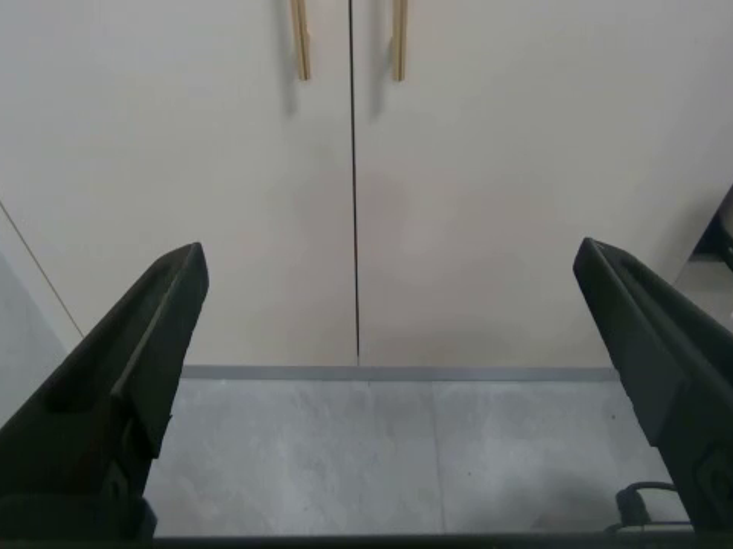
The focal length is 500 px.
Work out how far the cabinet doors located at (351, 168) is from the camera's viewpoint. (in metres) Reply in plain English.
The z-distance from the camera to the cabinet doors located at (351, 168) is 0.521 metres.
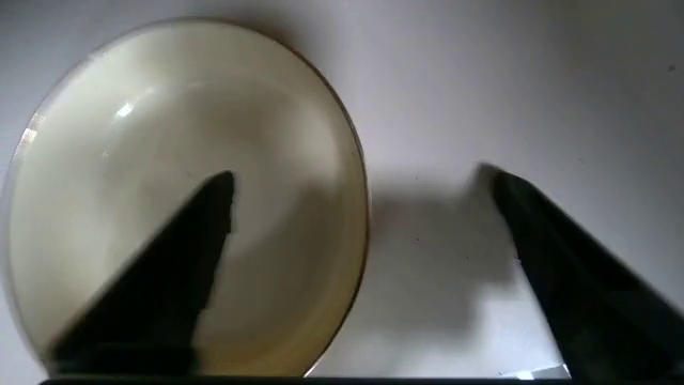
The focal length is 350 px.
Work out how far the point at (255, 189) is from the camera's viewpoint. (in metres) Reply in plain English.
The z-distance from the camera to the point at (255, 189) is 0.184 metres.
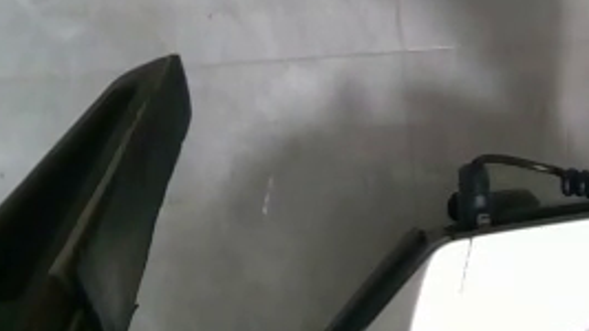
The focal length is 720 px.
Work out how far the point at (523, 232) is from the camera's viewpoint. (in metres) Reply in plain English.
The z-distance from the camera to the point at (523, 232) is 0.505 metres.
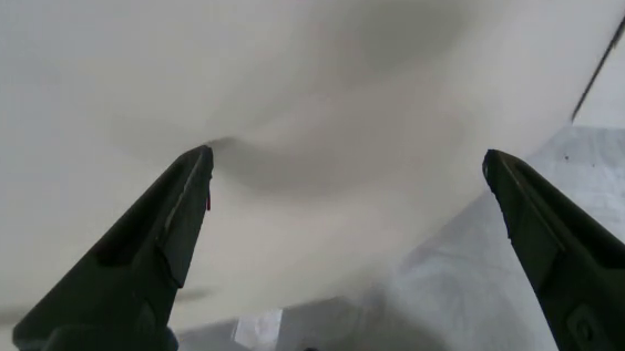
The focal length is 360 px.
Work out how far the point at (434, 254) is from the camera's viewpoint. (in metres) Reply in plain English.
The z-distance from the camera to the point at (434, 254) is 0.657 metres.
